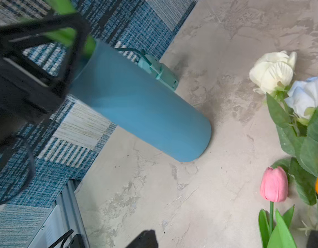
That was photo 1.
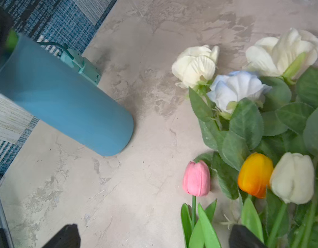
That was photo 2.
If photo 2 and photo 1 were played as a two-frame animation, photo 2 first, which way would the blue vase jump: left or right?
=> right
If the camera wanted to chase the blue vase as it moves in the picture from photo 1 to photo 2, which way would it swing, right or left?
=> left
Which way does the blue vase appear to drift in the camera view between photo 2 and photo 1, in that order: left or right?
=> right
